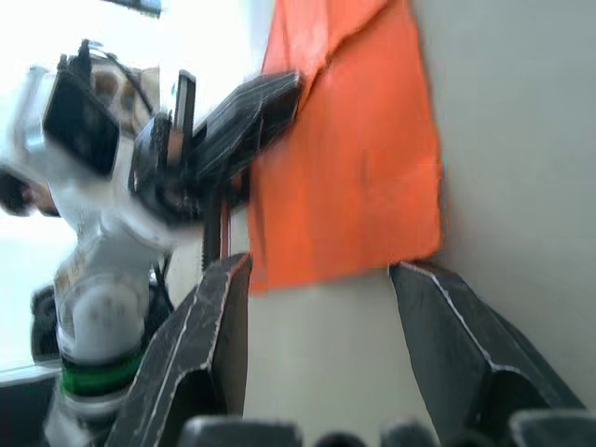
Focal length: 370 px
**Question:** In the actual world, the surface at (94,196) is how far from the surface at (447,218), in mm? A rough figure will do.
**Answer:** 171 millimetres

**Question:** camera to the surface at (496,161) longer than camera to the surface at (89,144)? Reply YES or NO.
**Answer:** NO

**Question:** Compare the depth of the surface at (447,218) and the surface at (188,139). Which is farther?
**Answer:** The surface at (188,139)

**Question:** Give me the range from the camera to the surface at (99,177). Give it in mm. A rough figure will do.
**Answer:** 176 millimetres

**Question:** camera to the surface at (94,196) distance pls
Give it in mm. A rough figure will do.
**Answer:** 185 millimetres

**Question:** Measure the straight-line distance from the surface at (480,169) to the surface at (188,139). Give it in mm. A rough figure will do.
**Answer:** 137 millimetres

